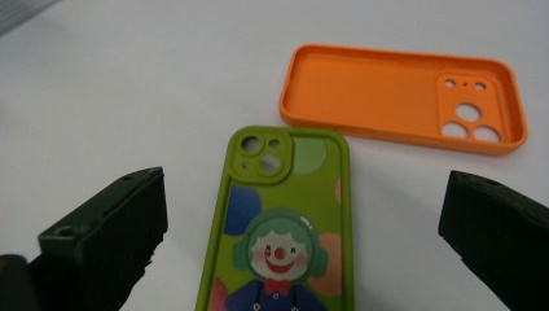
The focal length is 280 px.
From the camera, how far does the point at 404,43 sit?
227 mm

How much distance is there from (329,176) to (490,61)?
0.150 metres

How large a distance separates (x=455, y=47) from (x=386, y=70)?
6.2 centimetres

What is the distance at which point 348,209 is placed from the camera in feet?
0.499

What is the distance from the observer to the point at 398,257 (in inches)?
5.90

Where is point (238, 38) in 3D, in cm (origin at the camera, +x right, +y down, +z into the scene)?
(-3.1, -10.2, 24.5)

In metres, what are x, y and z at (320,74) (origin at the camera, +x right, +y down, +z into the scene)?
(0.035, -0.062, 0.216)

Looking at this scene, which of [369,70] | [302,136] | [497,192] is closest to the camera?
[497,192]

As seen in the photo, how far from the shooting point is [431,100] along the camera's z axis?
0.196 meters

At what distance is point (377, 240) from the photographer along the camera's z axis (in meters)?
0.155

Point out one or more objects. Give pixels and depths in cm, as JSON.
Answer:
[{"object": "orange phone case", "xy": [402, 97], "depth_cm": 19.9}, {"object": "green phone case", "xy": [285, 214], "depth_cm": 15.5}]

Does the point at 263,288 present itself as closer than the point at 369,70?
Yes

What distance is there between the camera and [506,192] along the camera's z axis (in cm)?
7.2

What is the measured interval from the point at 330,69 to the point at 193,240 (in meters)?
0.157

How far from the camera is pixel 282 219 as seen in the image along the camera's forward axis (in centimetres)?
15.3

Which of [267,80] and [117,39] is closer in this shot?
[267,80]

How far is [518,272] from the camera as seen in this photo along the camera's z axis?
0.218 ft

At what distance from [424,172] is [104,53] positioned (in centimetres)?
27.3
